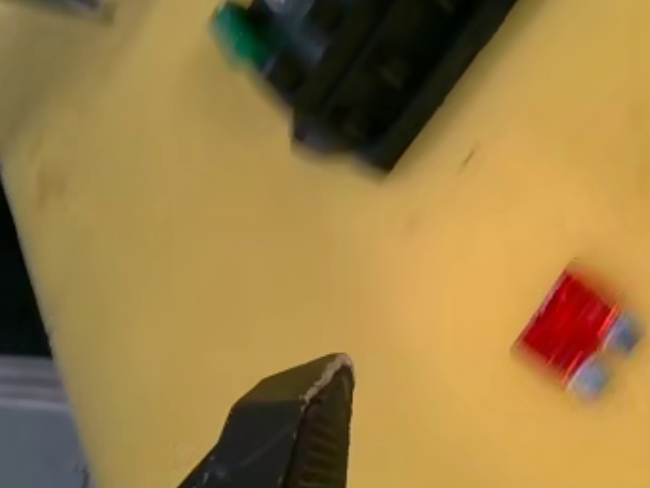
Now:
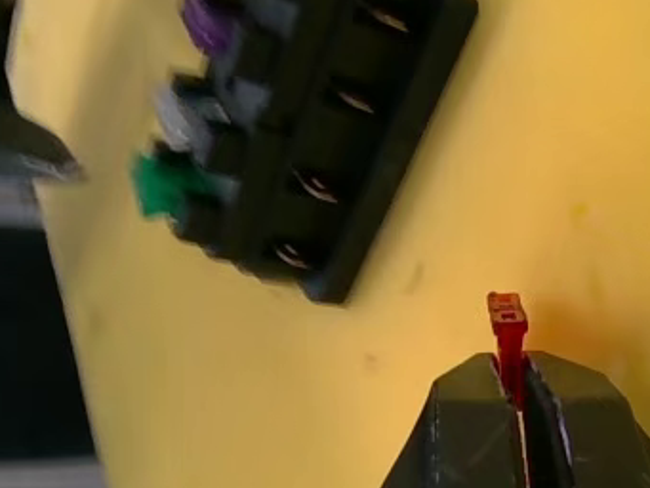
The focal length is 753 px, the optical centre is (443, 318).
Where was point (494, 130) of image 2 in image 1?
[562, 44]
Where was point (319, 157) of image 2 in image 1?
[398, 41]
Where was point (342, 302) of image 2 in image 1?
[388, 172]
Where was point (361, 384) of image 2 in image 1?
[394, 248]
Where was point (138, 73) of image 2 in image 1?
out of view
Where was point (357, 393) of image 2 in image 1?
[389, 256]
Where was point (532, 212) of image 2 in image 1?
[592, 114]
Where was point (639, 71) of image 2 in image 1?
out of view
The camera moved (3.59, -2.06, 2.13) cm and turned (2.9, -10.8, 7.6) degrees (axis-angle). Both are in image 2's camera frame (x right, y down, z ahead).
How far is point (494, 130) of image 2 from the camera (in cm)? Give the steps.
Same point in image 1: (562, 44)
Lens distortion: small
With the camera's turn undone = (562, 44) rotated by (-2.9, 10.8, -7.6) degrees = (673, 52)
Shift in x = 673 − 494 = 179 px
Pixels from centre = 673 − 443 = 230 px
Depth = (focal length × move right − pixels from centre × move ahead) ÷ shift = (753 × 3.59 − 230 × 2.13) ÷ 179 = (2703.27 − 489.9) ÷ 179 = 2213.37 ÷ 179 = 12.4 cm
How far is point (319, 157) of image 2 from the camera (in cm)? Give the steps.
Same point in image 1: (398, 41)
Lens distortion: small
With the camera's turn undone = (398, 41) rotated by (-2.9, 10.8, -7.6) degrees = (506, 82)
Shift in x = 506 − 319 = 187 px
Pixels from centre = 506 − 443 = 63 px
Depth = (focal length × move right − pixels from centre × move ahead) ÷ shift = (753 × 3.59 − 63 × 2.13) ÷ 187 = (2703.27 − 134.19) ÷ 187 = 2569.08 ÷ 187 = 13.7 cm
